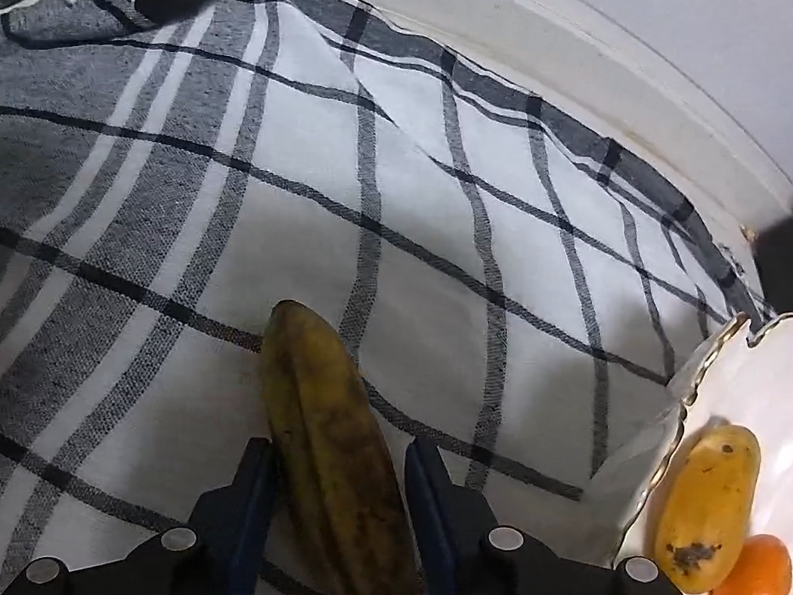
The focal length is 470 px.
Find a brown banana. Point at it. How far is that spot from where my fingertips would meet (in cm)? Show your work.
Where the fingertips would meet: pixel (343, 457), depth ≈ 12.9 cm
Brown banana: pixel (339, 475), depth ≈ 10.4 cm
Forward = object depth - fingertip depth = 10.4 - 12.9 = -2.5 cm
Right of the fingertips ≈ -0.1 cm
Down from the fingertips ≈ -0.3 cm
Straight-line distance = √(forward² + right² + down²) = √((-2.5)² + (-0.1)² + (-0.3)²) = 2.5 cm
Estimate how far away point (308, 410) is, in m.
0.111
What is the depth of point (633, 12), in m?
0.196
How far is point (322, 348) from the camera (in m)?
0.119
